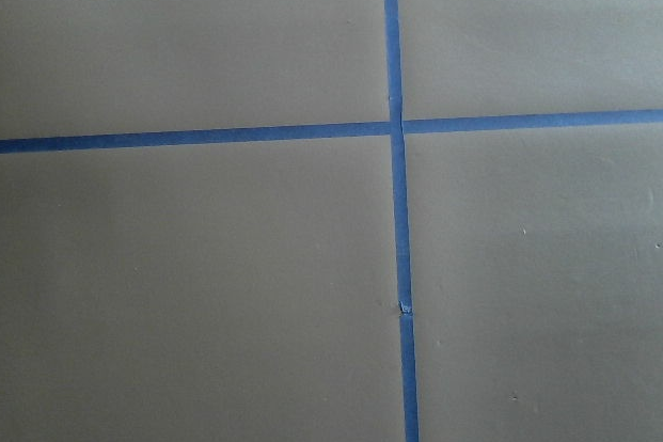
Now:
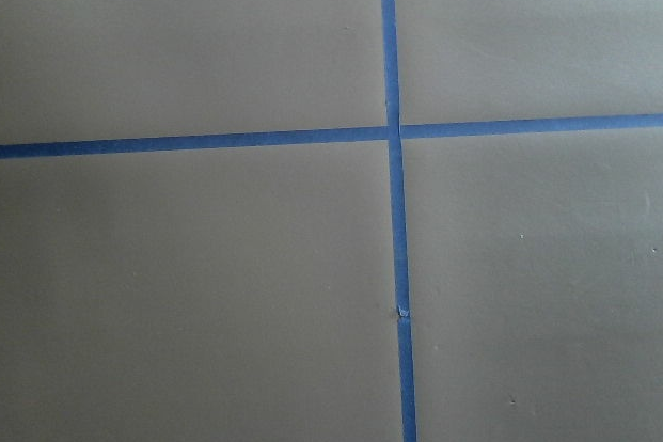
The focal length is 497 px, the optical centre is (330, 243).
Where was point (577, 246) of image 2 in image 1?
[580, 241]
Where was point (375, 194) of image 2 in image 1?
[377, 190]
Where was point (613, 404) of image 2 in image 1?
[616, 400]
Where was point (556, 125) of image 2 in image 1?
[559, 120]
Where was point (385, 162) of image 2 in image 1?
[388, 157]
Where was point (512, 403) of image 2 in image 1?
[515, 399]
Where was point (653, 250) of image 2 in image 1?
[657, 246]
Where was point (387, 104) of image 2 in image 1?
[389, 98]
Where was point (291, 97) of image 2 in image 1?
[294, 92]
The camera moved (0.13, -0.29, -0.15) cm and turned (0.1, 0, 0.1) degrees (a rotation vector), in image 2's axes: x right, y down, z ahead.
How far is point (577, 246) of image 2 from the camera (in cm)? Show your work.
In image 1: (580, 241)
Lens distortion: small
With the camera's turn undone = (580, 241) rotated by (-0.1, 0, -0.1) degrees = (580, 241)
Parallax in y = 241 - 246 = -5 px, too small to triangulate
Estimated depth ≈ 36.7 cm
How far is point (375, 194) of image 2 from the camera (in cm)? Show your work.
In image 1: (377, 190)
Lens distortion: small
With the camera's turn undone = (377, 190) rotated by (-0.1, 0, -0.1) degrees = (377, 191)
Parallax in y = 191 - 194 = -3 px, too small to triangulate
Estimated depth ≈ 36.5 cm
